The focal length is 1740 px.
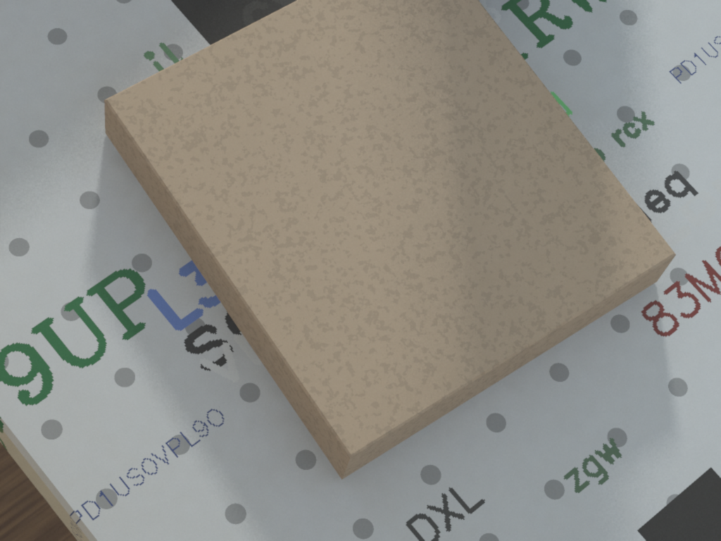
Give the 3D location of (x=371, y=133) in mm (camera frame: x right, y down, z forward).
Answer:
(4, -53, 676)

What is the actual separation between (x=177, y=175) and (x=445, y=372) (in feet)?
0.413

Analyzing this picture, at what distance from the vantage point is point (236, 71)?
68.0 cm

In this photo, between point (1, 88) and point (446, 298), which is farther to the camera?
point (1, 88)

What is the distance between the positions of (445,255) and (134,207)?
12.5 cm

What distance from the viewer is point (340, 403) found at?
63.1cm

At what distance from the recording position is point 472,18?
27.67 inches

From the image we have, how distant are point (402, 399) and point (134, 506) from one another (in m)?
0.106

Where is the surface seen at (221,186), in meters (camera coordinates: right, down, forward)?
(-0.053, -0.032, 0.660)

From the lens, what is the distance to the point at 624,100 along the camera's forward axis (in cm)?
73.0

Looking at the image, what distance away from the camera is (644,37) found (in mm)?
744

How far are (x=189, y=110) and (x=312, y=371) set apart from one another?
11.5cm

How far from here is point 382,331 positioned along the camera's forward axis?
25.36 inches

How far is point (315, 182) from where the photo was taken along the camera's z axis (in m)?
0.665

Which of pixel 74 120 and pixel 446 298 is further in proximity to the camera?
pixel 74 120

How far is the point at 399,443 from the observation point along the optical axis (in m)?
0.657

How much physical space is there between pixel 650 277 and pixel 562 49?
0.375ft

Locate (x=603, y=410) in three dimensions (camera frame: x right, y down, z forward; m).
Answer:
(0.094, 0.054, 0.674)

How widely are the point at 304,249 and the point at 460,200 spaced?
0.212ft

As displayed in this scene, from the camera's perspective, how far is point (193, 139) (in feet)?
2.185
